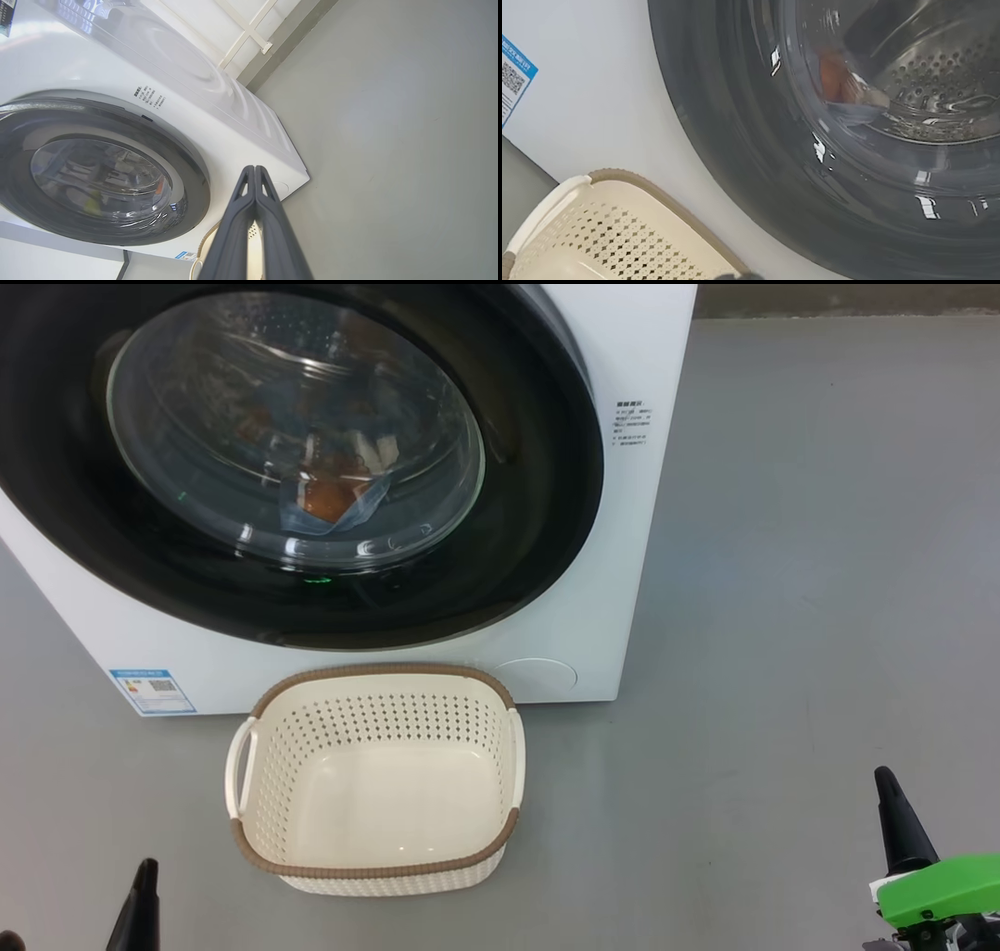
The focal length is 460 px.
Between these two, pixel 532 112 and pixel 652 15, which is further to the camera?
pixel 532 112

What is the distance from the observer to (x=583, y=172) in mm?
510

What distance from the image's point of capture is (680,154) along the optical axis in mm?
466

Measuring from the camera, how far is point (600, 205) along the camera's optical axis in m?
0.480

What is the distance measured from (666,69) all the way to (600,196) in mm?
161

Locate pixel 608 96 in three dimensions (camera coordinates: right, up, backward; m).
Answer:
(-0.138, 0.042, -0.456)

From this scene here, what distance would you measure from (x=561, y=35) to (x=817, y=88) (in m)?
0.240

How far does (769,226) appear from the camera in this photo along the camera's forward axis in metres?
0.440

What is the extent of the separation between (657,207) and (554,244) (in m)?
0.119

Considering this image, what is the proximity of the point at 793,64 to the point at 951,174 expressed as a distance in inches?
6.80

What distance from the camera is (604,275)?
1.641 feet

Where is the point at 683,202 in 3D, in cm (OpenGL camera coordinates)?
(-7.2, -6.8, -49.3)

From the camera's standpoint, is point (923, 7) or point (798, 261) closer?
point (923, 7)

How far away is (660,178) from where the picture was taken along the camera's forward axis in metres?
0.486

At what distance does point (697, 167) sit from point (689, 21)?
153 mm

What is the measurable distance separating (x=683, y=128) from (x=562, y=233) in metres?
0.194

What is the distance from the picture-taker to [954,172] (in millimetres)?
411

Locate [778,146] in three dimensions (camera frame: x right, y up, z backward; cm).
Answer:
(2.4, -0.6, -40.4)

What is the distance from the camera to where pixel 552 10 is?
42.5 cm

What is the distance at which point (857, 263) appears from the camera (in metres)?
0.416

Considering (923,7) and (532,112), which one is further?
(532,112)
